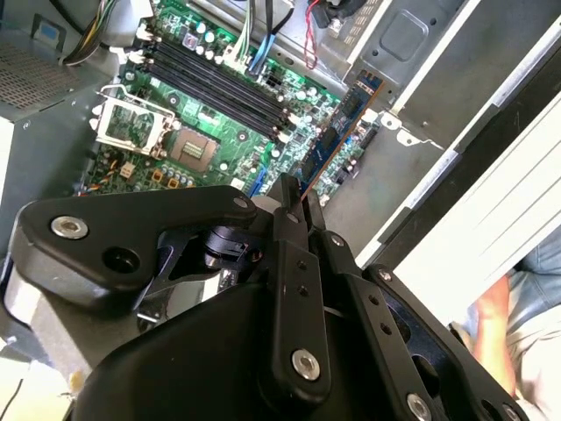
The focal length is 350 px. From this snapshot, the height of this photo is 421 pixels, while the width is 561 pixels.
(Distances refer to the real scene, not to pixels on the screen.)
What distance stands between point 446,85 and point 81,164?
1.172 ft

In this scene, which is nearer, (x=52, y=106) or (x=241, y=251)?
(x=241, y=251)

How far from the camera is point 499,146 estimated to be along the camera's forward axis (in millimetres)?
205

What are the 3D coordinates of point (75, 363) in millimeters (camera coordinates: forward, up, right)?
(61, -28, -36)

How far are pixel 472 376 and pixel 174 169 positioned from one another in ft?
1.119

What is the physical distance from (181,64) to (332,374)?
31.2 centimetres

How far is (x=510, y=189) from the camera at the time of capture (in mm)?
417

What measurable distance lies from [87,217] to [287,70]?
289mm

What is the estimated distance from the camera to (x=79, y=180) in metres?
0.377

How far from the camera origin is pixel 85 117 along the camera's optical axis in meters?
0.307

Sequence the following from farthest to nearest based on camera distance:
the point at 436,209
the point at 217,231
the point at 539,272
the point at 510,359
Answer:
the point at 539,272
the point at 510,359
the point at 436,209
the point at 217,231

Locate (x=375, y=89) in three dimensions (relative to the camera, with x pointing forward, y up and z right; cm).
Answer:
(13.4, 4.7, 3.7)

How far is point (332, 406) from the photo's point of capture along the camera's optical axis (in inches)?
2.54

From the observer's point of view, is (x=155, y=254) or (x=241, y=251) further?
(x=241, y=251)

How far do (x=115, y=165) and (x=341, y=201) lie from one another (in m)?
0.244

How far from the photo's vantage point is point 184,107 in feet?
1.117

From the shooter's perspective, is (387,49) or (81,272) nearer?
(81,272)

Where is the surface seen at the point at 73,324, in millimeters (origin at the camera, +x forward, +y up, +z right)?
(64, -21, -38)

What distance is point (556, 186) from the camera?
415 millimetres

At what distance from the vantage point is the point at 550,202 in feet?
1.402

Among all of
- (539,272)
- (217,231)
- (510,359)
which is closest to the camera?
(217,231)

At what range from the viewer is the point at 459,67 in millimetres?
275

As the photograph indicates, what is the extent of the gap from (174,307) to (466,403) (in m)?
0.317
